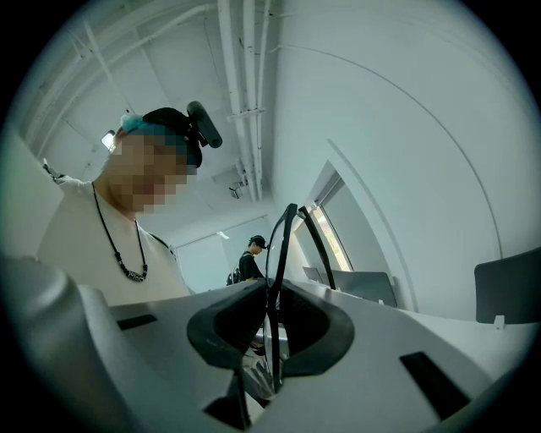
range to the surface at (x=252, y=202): 2.80 m
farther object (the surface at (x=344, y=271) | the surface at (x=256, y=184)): the surface at (x=256, y=184)
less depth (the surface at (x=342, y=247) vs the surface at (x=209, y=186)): the surface at (x=342, y=247)
